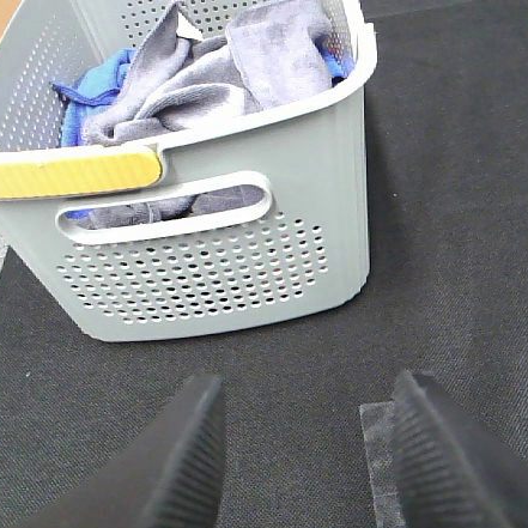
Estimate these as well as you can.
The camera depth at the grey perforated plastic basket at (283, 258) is 380 mm.
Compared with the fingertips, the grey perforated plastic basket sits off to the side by 12 mm left.
